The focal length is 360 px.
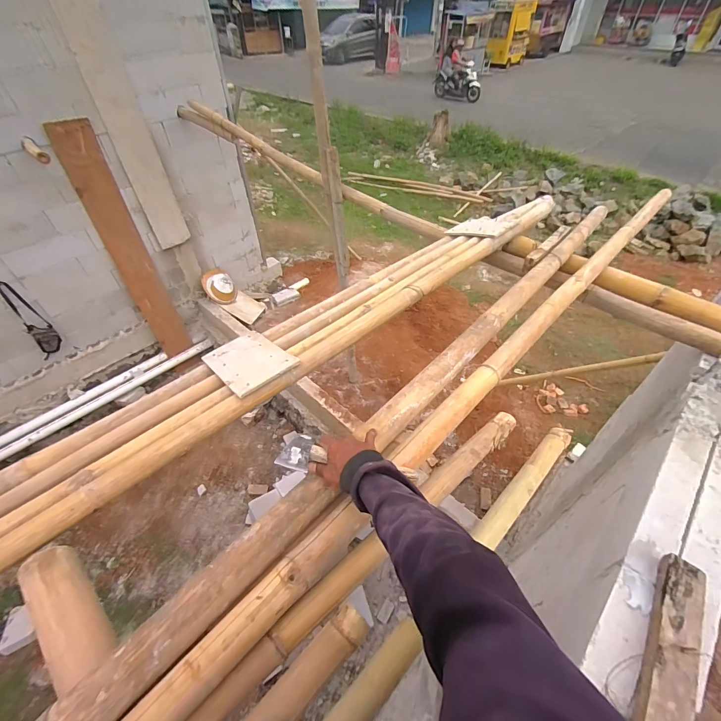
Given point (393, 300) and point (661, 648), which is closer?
point (661, 648)

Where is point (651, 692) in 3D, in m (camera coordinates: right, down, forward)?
(0.443, 0.505, 0.543)

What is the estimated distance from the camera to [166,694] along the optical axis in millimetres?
429

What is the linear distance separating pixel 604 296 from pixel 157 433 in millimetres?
1440

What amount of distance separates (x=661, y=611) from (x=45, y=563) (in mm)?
1084

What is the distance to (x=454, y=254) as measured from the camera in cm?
130.6

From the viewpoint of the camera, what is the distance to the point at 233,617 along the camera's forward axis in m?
0.49

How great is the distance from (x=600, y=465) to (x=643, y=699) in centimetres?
107.5

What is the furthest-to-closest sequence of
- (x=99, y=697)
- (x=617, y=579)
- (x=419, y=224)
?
(x=419, y=224) > (x=617, y=579) > (x=99, y=697)

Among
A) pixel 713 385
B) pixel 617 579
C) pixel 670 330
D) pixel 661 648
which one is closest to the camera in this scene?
pixel 661 648

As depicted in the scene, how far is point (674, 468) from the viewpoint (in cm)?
82.8

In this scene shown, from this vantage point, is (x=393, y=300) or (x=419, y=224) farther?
(x=419, y=224)

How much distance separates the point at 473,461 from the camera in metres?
0.72

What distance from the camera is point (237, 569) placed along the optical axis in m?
0.52

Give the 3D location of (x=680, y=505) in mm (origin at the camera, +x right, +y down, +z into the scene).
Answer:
(690, 312, 768)

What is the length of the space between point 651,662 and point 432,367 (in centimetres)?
60.3

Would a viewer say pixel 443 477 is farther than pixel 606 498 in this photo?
No

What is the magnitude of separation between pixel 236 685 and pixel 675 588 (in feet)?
2.42

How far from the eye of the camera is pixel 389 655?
0.50 metres

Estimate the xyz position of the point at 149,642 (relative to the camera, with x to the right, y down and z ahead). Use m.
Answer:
(-0.271, 0.361, 0.457)

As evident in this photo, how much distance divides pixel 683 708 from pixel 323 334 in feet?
3.19

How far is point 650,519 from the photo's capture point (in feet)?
2.43

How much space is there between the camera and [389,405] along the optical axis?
0.72 m
